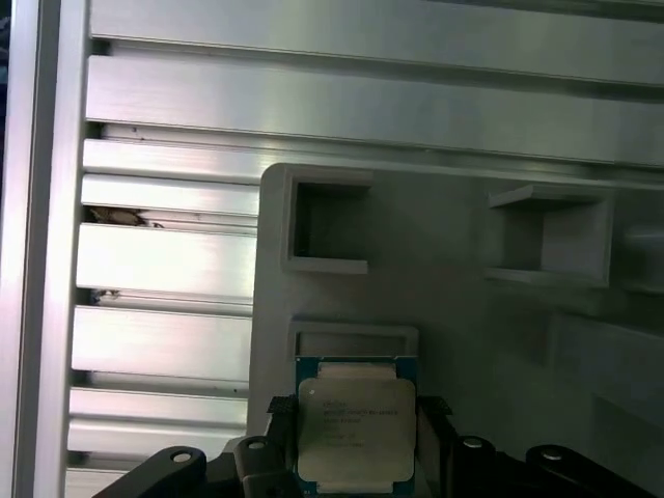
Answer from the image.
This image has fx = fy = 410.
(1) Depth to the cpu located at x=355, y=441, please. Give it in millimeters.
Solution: 141 millimeters
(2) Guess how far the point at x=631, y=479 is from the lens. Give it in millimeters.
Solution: 197 millimeters
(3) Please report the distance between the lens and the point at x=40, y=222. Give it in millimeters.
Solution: 191 millimeters
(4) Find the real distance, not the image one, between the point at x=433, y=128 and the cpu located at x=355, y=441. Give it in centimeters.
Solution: 14.2 centimeters
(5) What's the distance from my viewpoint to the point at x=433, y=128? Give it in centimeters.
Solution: 19.5 centimeters
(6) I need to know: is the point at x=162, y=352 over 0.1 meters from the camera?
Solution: yes
